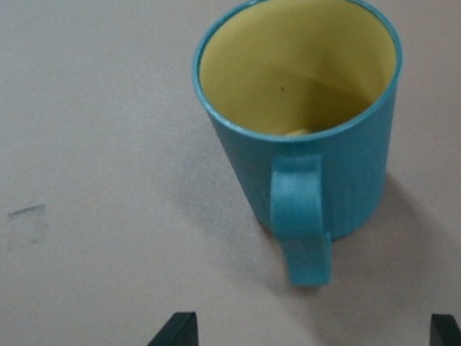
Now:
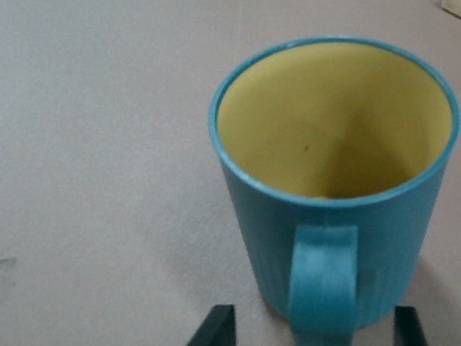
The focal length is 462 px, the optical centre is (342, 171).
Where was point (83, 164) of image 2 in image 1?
[87, 118]
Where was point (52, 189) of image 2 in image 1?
[64, 143]
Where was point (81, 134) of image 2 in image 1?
[80, 90]
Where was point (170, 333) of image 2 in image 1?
[184, 254]
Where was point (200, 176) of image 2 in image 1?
[192, 120]
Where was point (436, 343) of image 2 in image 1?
[404, 244]
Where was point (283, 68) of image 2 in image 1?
[252, 22]
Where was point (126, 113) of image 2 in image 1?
[117, 67]
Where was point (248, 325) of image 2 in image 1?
[248, 242]
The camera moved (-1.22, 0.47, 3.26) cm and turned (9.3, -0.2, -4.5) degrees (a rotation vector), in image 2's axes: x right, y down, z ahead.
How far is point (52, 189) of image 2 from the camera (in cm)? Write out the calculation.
Match in image 1: (64, 143)
Lens distortion: small
With the camera's turn undone = (64, 143) rotated by (-9.3, 0.2, 4.5) degrees = (66, 196)
Disparity in x = 66 - 52 = 14 px
Pixels from centre = 66 - 342 = -276 px
Depth = (focal length · move right - pixels from centre · move ahead) / disparity = (462 · (-1.22) - (-276) · 3.26) / 14 = (-563.64 - (-899.76)) / 14 = 336.12 / 14 = 24.0 cm
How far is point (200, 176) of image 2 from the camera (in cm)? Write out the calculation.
Match in image 1: (192, 120)
Lens distortion: small
With the camera's turn undone = (192, 120) rotated by (-9.3, 0.2, 4.5) degrees = (196, 184)
Disparity in y = 184 - 176 = 8 px, too small to triangulate
Depth by eye ≈ 25.7 cm
